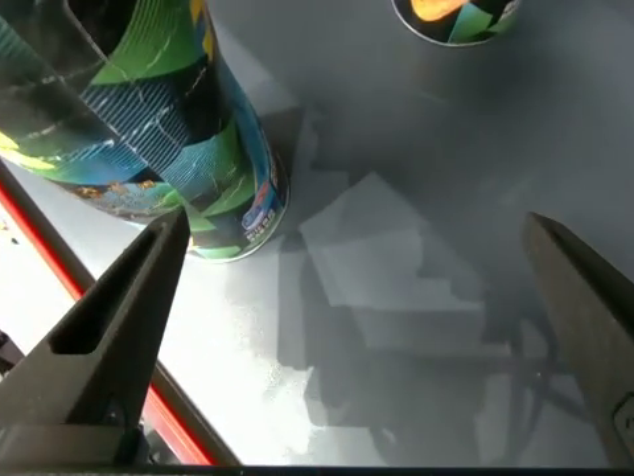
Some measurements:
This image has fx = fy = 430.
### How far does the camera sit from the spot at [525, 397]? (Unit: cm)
20.3 centimetres.

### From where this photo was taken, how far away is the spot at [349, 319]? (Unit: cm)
21.6 centimetres.

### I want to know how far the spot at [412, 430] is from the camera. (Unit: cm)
20.4 centimetres.

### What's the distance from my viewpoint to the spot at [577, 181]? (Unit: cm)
21.7 centimetres.

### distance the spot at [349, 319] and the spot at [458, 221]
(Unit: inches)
3.0 inches.

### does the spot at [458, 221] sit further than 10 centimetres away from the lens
Yes.

